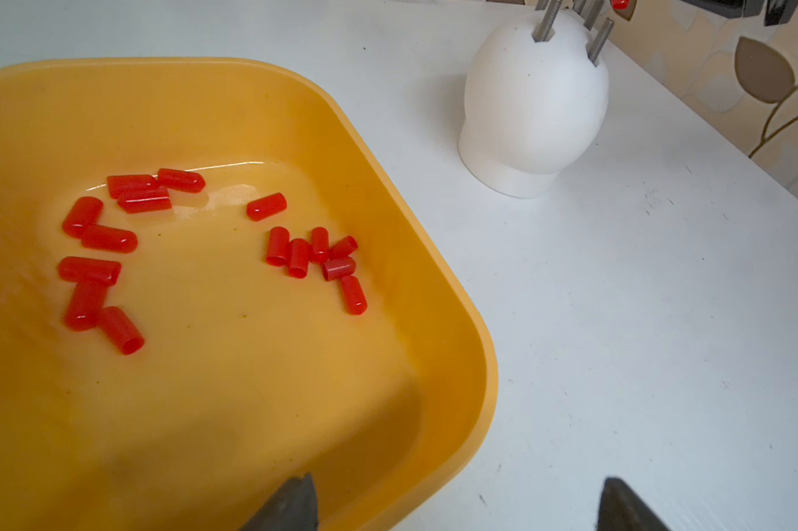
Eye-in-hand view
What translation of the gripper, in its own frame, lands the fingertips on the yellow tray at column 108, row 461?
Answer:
142 mm to the left, 46 mm down, 47 mm forward
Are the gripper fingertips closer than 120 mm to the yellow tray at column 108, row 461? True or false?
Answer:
false
